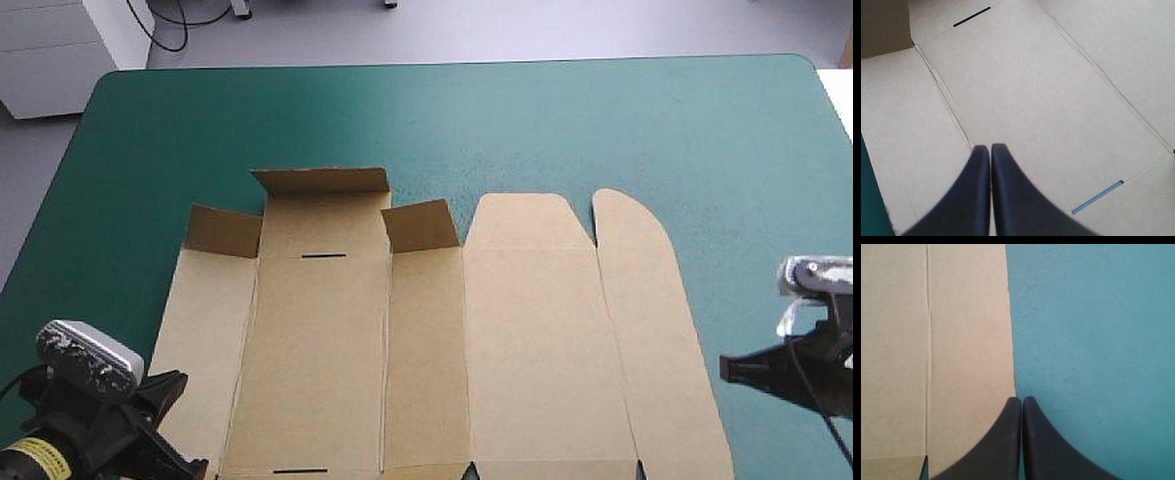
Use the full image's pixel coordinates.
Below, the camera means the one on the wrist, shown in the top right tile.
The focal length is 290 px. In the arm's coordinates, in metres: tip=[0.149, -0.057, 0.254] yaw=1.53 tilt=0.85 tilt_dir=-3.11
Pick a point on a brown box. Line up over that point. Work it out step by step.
Brown box: pixel (1034, 82)
Where the gripper would land: (1004, 209)
Error right in the image ~ 0.042 m
Error up in the image ~ 0.137 m
Image right, in the arm's axes = (cos(yaw), sin(yaw)) = (cos(1.53), sin(1.53)) = (0.041, 0.999)
Image up, in the arm's axes = (-sin(yaw), cos(yaw)) = (-0.999, 0.041)
Move = error right * image right + error up * image up = 0.042 * (0.041, 0.999) + 0.137 * (-0.999, 0.041) = (-0.135, 0.048) m
Target = tip + move = (0.149, -0.057) + (-0.135, 0.048) = (0.014, -0.009) m
Distance to move = sqrt((-0.135)**2 + 0.048**2) = 0.143 m
Lined up before moving (within 0.02 m)? 0.143 >= 0.02, so no
